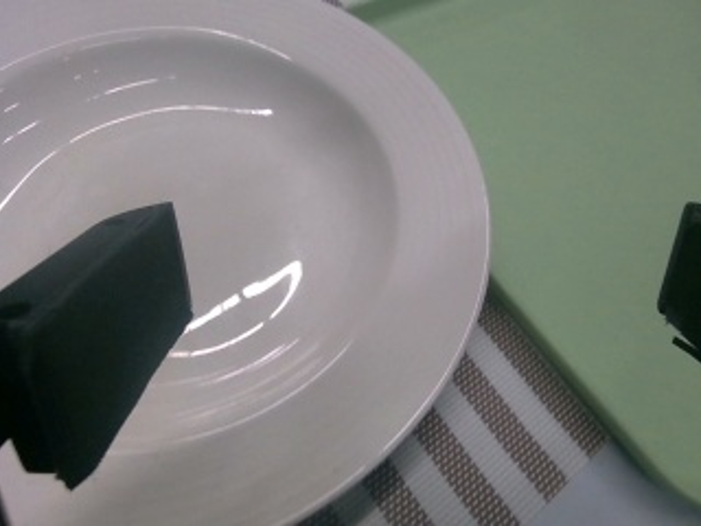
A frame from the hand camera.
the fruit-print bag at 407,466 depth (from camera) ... Not in view.
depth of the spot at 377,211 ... 7 inches.
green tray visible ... Yes.
